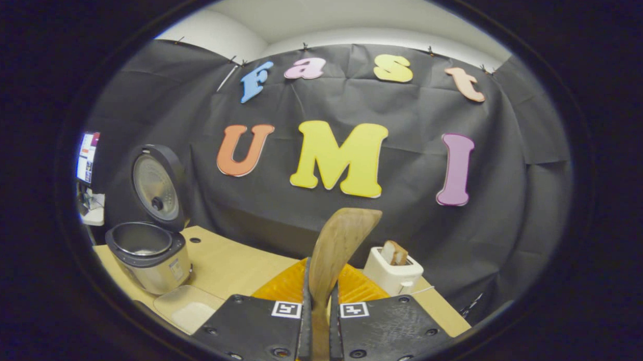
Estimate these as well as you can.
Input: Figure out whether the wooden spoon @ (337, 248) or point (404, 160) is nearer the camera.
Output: wooden spoon @ (337, 248)
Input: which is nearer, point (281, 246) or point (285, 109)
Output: point (281, 246)
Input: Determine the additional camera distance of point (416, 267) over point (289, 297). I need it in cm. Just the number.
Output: 28.4
